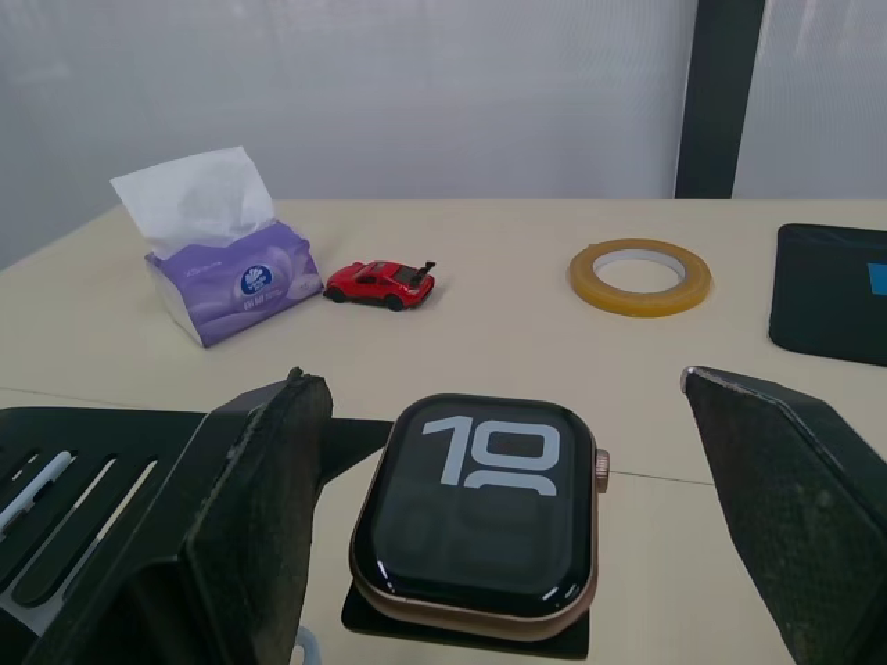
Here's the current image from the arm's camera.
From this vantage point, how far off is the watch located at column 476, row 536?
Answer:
approx. 7.9 cm
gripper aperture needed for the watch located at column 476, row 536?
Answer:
approx. 3.5 cm
